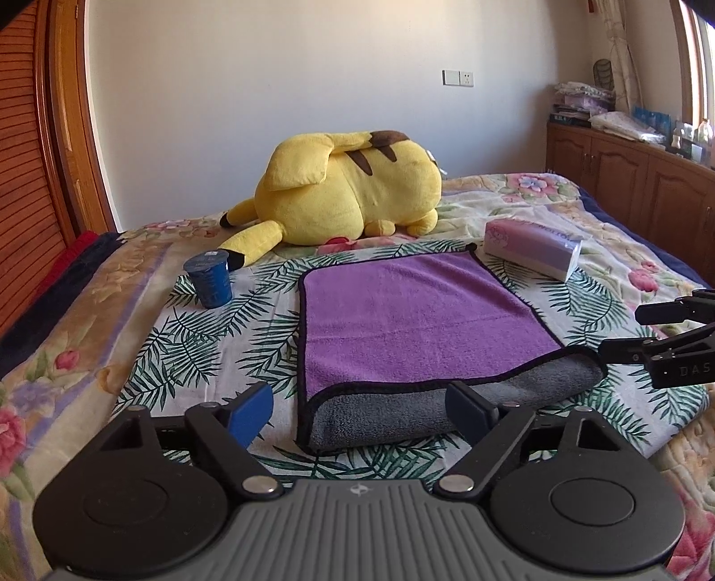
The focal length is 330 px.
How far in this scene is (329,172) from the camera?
58.1 centimetres

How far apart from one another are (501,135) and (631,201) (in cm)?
77.7

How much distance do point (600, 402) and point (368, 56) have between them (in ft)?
5.25

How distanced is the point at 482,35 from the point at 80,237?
1.88 metres

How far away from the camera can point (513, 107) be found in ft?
4.60

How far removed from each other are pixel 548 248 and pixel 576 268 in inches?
3.78

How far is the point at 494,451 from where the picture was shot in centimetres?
7.1

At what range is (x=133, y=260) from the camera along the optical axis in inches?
22.75

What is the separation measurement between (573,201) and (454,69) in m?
1.01

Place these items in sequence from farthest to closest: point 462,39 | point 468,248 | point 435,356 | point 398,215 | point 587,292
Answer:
point 462,39 → point 398,215 → point 468,248 → point 587,292 → point 435,356

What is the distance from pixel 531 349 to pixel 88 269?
79.6 cm

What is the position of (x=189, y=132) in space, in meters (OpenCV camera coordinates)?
(-0.825, -0.850, 1.272)

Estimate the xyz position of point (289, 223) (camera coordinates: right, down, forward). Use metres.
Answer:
(-0.129, -0.155, 0.578)

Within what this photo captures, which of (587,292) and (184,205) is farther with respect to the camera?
(184,205)

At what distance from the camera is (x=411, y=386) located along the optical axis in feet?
0.88

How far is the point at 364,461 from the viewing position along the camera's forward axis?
234 millimetres

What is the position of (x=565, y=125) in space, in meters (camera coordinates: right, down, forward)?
(1.091, -0.982, 1.322)

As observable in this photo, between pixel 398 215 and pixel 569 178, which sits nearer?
pixel 398 215

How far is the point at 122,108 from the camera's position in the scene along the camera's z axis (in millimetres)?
1099

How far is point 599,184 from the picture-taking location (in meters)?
1.22

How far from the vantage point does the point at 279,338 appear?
36.7 centimetres

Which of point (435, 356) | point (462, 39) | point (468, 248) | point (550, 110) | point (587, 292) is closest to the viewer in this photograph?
point (435, 356)

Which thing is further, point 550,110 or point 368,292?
point 550,110
